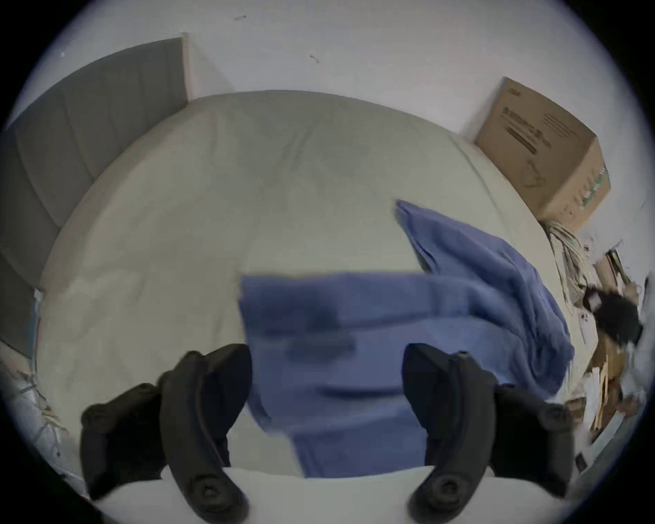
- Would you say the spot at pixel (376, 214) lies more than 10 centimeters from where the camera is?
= Yes
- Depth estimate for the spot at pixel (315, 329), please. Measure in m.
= 0.165
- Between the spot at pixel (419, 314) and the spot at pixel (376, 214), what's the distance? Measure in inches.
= 5.5
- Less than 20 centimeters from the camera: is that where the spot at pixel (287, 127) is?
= No
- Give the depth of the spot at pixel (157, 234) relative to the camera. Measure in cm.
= 18.5
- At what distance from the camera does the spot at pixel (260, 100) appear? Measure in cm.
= 51.0
